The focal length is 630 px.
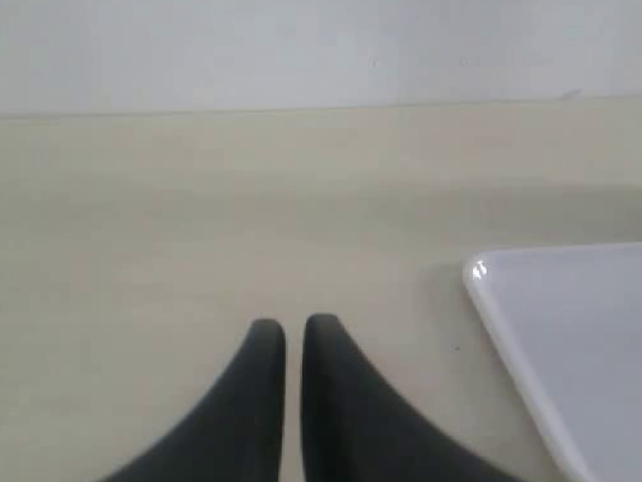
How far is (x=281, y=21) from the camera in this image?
1.969 feet

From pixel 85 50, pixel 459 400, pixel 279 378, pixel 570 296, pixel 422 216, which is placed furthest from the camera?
pixel 85 50

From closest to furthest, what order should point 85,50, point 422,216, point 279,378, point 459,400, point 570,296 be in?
point 279,378 < point 459,400 < point 570,296 < point 422,216 < point 85,50

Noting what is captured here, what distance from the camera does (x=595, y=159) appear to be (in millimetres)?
569

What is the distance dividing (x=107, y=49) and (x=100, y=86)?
0.130 ft

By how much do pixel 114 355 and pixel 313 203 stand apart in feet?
0.669

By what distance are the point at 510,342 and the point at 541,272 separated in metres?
0.083

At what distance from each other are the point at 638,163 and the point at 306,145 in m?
0.290

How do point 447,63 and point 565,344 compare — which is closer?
point 565,344

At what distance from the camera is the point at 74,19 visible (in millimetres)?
580

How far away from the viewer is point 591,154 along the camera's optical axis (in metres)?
0.576

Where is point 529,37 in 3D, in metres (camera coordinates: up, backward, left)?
(0.203, -0.638, -0.208)

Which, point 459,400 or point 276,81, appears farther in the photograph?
point 276,81

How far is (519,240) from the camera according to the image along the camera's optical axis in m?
0.461

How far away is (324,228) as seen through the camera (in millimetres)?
471

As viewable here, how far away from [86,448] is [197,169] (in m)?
0.287

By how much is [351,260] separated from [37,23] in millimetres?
386

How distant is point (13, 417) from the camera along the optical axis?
32.4 centimetres

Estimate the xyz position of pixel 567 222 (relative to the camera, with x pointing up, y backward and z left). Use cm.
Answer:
(1.4, -48.3, -18.4)

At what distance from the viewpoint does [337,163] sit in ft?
1.828

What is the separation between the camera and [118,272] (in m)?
0.424

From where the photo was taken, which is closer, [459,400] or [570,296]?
[459,400]

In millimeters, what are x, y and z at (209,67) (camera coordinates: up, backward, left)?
(173, -620, 111)
